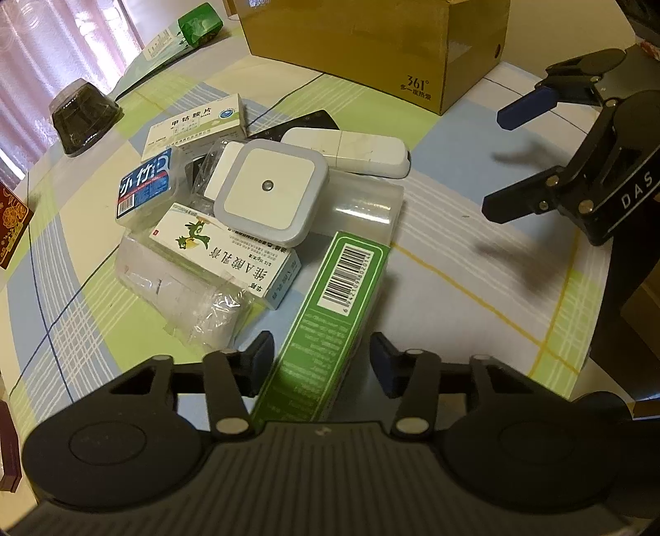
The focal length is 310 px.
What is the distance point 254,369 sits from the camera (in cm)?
10.7

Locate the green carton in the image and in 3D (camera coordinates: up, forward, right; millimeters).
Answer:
[330, 313], at (-24, 144, 3)

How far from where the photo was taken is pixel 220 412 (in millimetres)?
65

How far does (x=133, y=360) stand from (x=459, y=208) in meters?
0.29

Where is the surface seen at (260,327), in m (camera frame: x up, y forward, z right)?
(-0.044, 0.203, -0.043)

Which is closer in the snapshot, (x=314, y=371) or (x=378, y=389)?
(x=314, y=371)

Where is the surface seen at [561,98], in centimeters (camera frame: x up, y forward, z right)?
(11.6, 14.3, 16.8)

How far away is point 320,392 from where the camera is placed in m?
0.12

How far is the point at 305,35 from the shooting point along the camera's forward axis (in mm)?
305

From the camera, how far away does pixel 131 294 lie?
0.23 meters

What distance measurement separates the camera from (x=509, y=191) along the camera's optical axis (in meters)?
0.13

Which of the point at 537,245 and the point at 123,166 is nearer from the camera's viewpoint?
the point at 537,245

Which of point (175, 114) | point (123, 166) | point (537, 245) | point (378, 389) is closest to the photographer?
point (378, 389)

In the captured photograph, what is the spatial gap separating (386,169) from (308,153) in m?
0.08

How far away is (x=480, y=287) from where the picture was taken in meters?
0.19

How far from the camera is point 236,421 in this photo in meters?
0.06

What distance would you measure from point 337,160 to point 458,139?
0.13m

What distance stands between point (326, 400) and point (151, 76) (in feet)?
2.09
